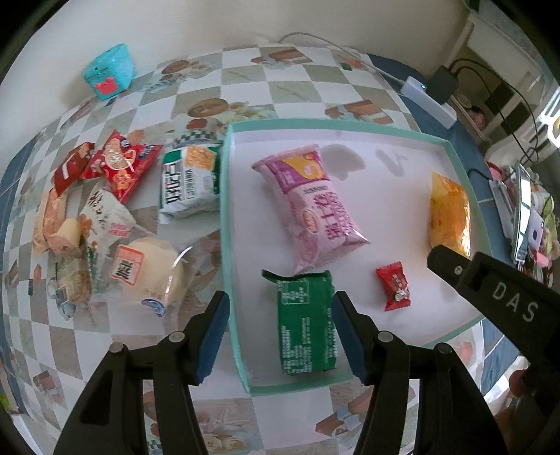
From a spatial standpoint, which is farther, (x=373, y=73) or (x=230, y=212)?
(x=373, y=73)

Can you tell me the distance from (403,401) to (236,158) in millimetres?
221

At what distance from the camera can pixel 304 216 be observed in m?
0.149

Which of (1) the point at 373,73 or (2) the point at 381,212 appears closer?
(2) the point at 381,212

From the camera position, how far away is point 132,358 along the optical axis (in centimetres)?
6.2

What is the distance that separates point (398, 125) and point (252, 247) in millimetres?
266

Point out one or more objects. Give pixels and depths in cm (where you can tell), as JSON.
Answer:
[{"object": "teal-rimmed white tray", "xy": [228, 196], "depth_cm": 17.3}, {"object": "pink snack bag", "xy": [311, 207], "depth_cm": 15.0}, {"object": "teal box", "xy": [109, 72]}, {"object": "yellow packet", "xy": [449, 214], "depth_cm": 16.4}, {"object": "green-white bag", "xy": [187, 182], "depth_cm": 16.8}, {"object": "small red candy", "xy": [393, 287], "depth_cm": 16.1}]

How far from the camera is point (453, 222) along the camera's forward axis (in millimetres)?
157

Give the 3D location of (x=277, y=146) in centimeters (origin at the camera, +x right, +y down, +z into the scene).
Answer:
(-0.2, -9.8, 20.9)

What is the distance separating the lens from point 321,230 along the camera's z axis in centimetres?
14.8

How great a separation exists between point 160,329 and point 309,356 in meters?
0.127

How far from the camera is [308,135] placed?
0.208 meters

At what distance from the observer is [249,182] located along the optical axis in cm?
19.6

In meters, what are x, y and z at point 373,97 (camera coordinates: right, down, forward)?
(0.146, -0.221, 0.256)

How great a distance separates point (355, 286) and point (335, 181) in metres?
0.103

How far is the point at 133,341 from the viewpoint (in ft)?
0.491

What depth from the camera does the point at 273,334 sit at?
0.162 meters

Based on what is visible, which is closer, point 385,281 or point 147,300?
point 147,300
